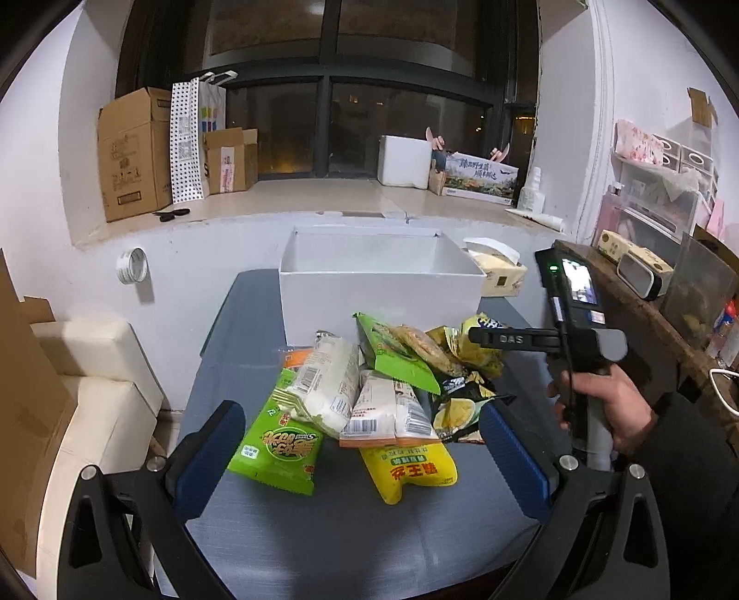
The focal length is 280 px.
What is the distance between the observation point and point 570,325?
198 millimetres

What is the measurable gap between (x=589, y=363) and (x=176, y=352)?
911 millimetres

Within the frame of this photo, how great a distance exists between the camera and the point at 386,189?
2.770 ft

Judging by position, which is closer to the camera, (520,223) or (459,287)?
(459,287)

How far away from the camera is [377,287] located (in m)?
0.366

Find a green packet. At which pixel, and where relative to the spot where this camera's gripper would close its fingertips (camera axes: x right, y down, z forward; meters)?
(277, 447), offset (-0.080, 0.084, 0.107)

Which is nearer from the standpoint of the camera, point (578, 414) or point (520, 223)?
point (578, 414)

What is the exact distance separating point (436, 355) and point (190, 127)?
872mm

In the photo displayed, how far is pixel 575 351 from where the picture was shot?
0.194m

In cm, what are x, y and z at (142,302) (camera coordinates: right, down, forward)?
(-59.6, -4.6, 59.1)

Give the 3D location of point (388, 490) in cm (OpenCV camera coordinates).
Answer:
(2.2, 15.9, 22.9)

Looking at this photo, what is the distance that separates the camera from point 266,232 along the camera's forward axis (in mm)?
563

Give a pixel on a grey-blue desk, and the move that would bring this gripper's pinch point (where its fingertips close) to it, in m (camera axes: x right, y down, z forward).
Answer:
[351,545], offset (-0.011, 0.166, 0.063)

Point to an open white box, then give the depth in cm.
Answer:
[378,299], 37.7 cm

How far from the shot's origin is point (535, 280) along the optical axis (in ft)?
2.460

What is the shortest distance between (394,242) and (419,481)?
1.419 feet

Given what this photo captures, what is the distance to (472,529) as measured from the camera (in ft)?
0.672

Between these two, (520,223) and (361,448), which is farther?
(520,223)

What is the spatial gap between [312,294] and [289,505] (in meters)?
0.251

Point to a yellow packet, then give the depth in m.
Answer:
[411,471], 0.236 m

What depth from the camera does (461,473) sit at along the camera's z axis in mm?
259
